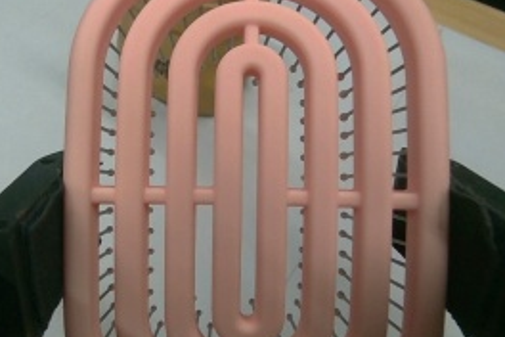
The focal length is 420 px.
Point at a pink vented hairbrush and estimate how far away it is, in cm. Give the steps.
Position in the image: (184, 186)
Edges: (65, 162), (448, 162)
Span in the image = 448 - 65 = 383 px
Real span ≈ 6.8 cm
Distance = focal length · real span / span in the image = 420 · 6.8 / 383 = 7.5 cm
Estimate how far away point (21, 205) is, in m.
0.068
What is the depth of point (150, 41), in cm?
7.7
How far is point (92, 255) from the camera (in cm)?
7.7
